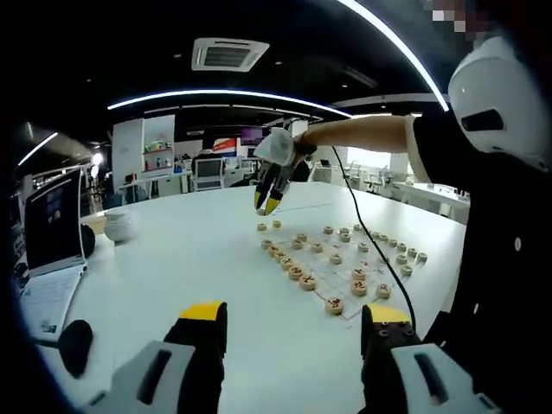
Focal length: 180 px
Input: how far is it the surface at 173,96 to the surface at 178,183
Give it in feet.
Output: roughly 8.3 ft
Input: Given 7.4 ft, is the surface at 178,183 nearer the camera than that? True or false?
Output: False.
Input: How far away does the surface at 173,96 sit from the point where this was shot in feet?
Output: Roughly 11.0 ft.
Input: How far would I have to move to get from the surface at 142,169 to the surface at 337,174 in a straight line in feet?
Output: About 14.6 ft apart.
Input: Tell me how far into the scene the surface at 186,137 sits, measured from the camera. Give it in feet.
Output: It's 17.3 ft away.
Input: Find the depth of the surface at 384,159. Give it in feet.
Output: It's 13.7 ft away.
